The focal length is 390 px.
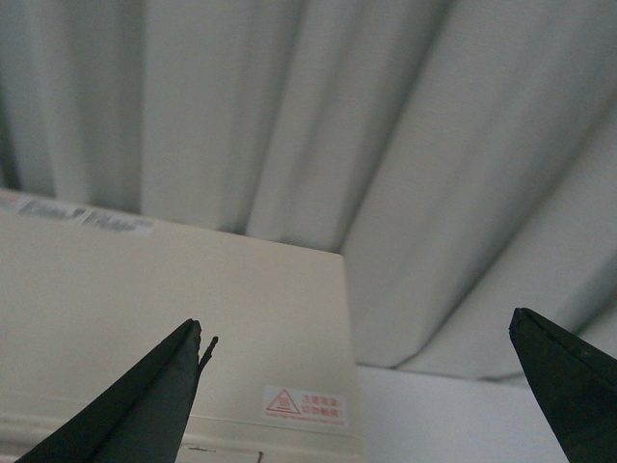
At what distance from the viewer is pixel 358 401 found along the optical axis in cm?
25.9

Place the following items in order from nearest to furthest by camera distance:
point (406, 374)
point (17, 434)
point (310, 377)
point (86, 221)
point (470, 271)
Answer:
point (17, 434) → point (310, 377) → point (86, 221) → point (470, 271) → point (406, 374)

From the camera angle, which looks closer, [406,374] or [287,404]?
[287,404]

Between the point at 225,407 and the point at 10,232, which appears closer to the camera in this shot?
the point at 225,407

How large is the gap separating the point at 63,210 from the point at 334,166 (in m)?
0.247

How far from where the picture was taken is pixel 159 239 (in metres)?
0.344

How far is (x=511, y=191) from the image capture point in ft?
1.183

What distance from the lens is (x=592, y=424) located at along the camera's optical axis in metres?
0.076

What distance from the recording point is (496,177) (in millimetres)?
348

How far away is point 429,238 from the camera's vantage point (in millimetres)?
385

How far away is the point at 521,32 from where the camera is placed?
26.5 centimetres

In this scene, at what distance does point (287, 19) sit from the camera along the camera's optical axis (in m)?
0.269

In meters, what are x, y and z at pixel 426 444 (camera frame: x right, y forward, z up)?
(0.145, 0.471, -0.257)

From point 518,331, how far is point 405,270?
1.037 ft

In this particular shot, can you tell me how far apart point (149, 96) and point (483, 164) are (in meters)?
0.283

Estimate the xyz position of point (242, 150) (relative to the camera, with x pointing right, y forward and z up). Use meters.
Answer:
(-0.057, 0.326, 0.072)

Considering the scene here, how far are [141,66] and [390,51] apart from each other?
7.48 inches

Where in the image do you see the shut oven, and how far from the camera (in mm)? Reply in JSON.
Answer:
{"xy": [174, 289], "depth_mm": 301}
